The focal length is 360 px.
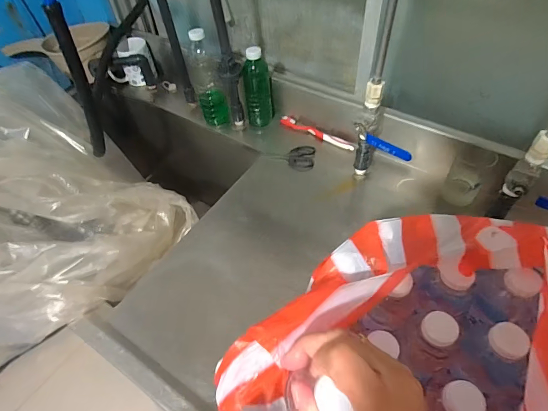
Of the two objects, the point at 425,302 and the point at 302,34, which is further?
the point at 302,34

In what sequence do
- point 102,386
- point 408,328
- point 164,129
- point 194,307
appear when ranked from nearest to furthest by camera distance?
point 408,328
point 194,307
point 164,129
point 102,386

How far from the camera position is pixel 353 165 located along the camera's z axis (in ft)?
2.402

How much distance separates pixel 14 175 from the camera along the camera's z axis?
2.129ft

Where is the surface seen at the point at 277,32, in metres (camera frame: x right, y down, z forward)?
(0.009, -0.414, 0.867)

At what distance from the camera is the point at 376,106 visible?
0.600 meters

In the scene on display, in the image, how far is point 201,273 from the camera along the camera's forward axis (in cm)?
60.6

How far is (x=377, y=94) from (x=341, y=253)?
12.29 inches

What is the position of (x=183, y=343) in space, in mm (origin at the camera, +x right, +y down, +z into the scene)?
(-136, 206, 542)

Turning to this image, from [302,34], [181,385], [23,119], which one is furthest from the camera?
[302,34]

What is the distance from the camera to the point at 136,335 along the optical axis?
542 millimetres

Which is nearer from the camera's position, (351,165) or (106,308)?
(106,308)

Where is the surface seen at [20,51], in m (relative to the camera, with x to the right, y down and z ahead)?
(-0.688, -0.418, 0.983)

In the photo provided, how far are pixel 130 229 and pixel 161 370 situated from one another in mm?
283

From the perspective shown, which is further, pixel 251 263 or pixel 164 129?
pixel 164 129

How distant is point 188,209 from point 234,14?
1.768 ft

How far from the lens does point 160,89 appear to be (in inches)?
39.47

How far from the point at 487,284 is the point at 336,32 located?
0.614m

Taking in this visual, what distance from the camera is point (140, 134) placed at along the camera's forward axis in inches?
41.23

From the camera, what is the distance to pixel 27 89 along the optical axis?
0.763 meters

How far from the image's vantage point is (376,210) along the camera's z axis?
732 millimetres

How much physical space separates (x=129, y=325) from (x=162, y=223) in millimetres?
186

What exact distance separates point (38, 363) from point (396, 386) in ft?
5.244
